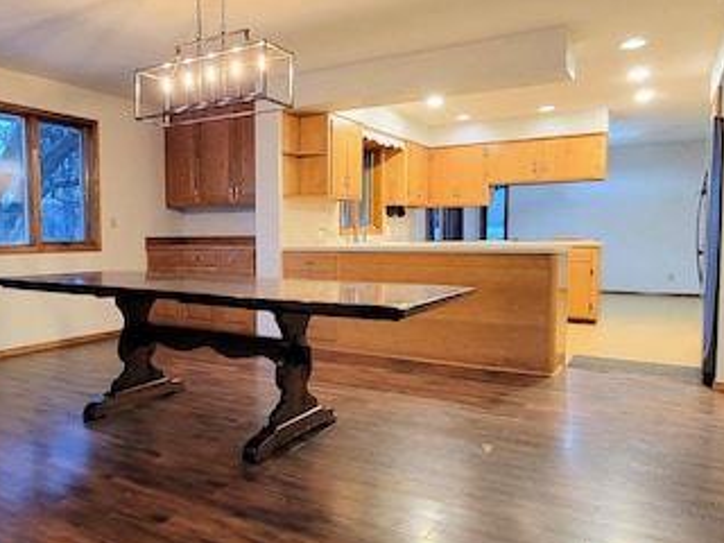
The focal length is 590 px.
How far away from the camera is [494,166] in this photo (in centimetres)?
734

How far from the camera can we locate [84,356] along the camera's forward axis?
4469mm

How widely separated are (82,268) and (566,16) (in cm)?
419

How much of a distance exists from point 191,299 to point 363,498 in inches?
41.8

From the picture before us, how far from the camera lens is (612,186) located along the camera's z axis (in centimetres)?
992

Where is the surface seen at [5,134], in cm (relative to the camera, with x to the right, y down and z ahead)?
(-294, -113, 445)

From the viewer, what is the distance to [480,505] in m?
2.24

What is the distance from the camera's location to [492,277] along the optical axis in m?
4.40

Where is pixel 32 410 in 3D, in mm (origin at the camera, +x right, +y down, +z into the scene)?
(-1840, 776, 3064)

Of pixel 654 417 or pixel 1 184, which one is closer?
pixel 654 417

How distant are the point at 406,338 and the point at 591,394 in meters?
1.36

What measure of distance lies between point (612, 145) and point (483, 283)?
6368 mm

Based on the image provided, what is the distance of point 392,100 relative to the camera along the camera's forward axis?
15.8 ft

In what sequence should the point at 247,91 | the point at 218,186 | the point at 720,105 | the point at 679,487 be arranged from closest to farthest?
1. the point at 679,487
2. the point at 247,91
3. the point at 720,105
4. the point at 218,186

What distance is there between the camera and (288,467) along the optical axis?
8.14ft

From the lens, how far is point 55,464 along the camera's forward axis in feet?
7.71

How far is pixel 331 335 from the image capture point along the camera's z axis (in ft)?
16.2

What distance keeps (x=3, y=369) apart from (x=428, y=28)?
3.78 meters

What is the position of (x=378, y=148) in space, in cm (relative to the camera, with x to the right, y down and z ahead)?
(13, -133, 643)

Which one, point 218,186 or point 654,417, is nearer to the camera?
point 654,417

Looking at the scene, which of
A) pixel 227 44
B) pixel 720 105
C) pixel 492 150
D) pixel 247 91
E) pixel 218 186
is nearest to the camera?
pixel 247 91

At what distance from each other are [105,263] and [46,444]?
2.92 meters
